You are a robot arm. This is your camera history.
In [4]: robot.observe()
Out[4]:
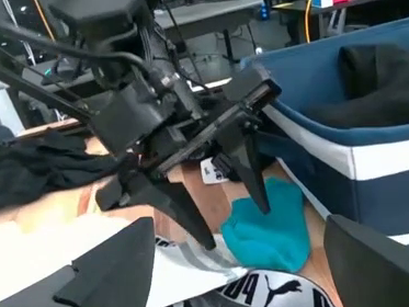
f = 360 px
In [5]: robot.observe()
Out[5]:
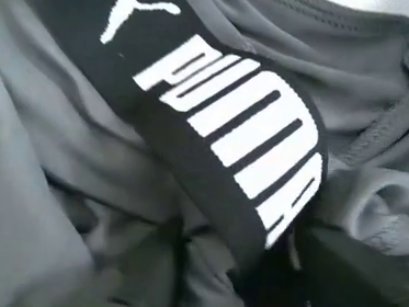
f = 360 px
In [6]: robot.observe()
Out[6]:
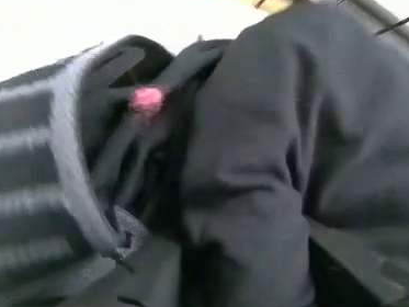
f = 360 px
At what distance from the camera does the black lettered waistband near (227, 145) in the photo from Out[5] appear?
9.7 centimeters
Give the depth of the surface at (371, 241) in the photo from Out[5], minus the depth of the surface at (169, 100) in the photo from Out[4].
-16.2 centimeters
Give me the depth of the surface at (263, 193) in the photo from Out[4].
27.7 centimeters
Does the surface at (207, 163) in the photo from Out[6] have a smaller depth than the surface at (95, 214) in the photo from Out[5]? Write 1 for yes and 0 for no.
1
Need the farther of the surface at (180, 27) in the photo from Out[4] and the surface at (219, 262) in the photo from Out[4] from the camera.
the surface at (180, 27) in the photo from Out[4]
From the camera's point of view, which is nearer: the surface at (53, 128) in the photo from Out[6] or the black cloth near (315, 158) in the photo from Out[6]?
the surface at (53, 128) in the photo from Out[6]
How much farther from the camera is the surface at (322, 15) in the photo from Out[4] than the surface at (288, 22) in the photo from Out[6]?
226.4 centimeters
